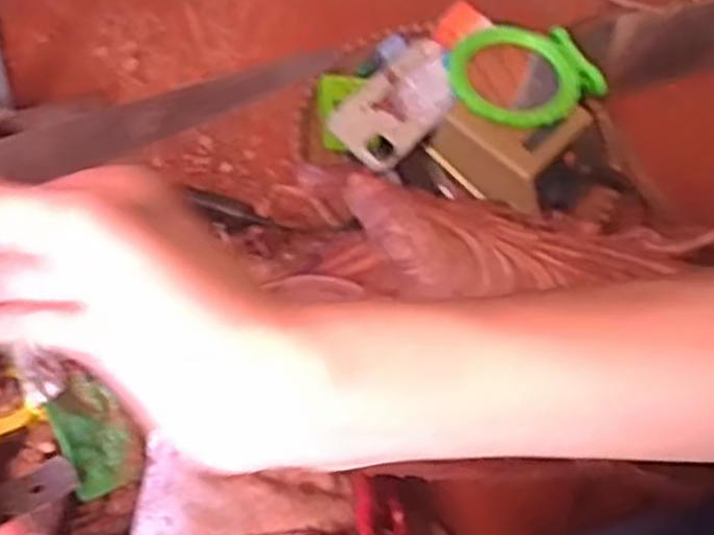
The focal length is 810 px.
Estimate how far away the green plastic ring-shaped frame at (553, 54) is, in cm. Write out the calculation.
Opposite edges: (448, 78), (605, 78)
Real size ≈ 15.8 cm
Apparent size = 605 − 448 = 157 px
Distance from the camera = focal length × real size / apparent size = 810 × 15.8 / 157 = 81.5 cm
